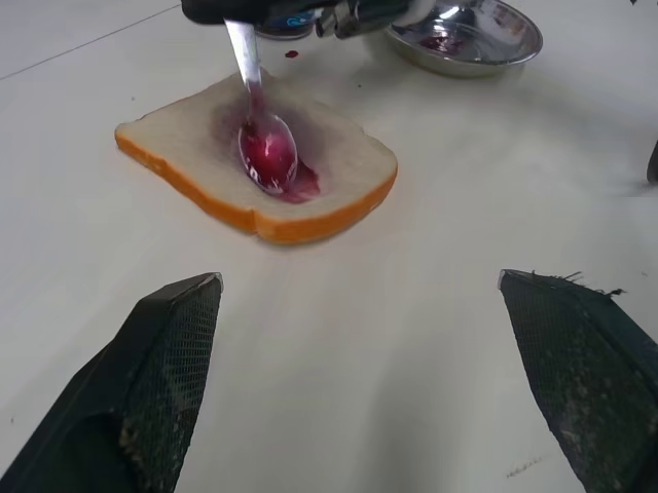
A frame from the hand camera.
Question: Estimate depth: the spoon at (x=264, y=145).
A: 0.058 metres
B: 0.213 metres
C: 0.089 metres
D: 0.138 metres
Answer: B

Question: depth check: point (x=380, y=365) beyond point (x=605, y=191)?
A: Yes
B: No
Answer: B

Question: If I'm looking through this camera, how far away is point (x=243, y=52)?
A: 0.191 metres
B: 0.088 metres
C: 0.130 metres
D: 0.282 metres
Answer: A

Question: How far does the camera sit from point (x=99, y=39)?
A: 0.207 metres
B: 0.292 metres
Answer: B

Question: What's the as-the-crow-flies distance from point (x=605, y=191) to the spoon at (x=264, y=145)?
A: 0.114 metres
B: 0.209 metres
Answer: B

